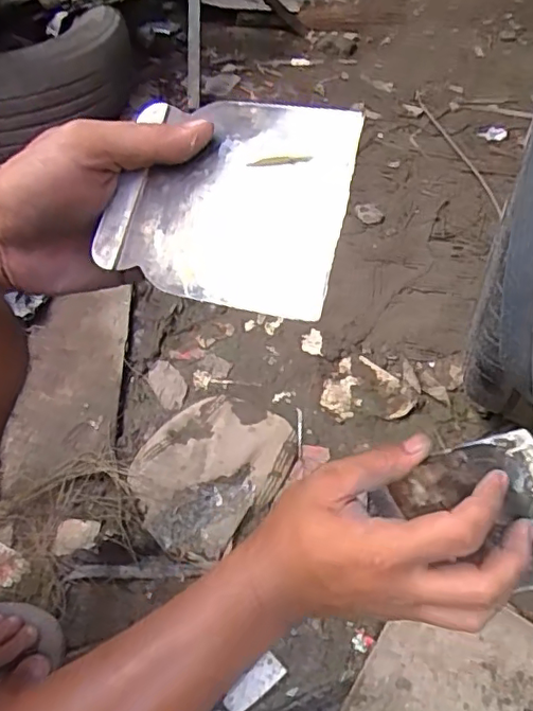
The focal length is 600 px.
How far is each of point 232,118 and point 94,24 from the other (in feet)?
4.285

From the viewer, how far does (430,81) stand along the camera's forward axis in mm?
1600

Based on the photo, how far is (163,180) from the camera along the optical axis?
0.307 m

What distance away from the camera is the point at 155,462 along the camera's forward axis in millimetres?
800

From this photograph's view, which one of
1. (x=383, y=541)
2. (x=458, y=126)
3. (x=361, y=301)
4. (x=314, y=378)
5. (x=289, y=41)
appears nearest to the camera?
(x=383, y=541)

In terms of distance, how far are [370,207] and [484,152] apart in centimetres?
36.2

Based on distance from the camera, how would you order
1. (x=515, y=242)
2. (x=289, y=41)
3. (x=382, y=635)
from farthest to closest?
(x=289, y=41) > (x=382, y=635) > (x=515, y=242)

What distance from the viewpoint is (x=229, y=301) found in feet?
0.925

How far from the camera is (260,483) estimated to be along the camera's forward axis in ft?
2.595

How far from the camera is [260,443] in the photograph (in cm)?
82.4

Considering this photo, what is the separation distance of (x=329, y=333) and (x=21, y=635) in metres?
0.583

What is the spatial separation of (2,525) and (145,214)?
58.8 cm

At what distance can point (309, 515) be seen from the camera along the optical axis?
345 millimetres

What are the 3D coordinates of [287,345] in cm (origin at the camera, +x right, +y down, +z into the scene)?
(3.4, -1.5, 95.5)

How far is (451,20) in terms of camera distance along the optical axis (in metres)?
2.023

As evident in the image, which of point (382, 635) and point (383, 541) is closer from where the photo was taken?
point (383, 541)

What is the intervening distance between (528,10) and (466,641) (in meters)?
1.998

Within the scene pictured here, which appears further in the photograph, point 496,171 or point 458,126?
point 458,126

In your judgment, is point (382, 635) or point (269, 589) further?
point (382, 635)

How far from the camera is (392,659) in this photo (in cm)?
64.6

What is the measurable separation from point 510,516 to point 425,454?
5.9 centimetres

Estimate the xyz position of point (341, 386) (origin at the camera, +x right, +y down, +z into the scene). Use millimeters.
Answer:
(113, 46, 898)

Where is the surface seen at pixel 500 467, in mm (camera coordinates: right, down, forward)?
(131, 63, 335)
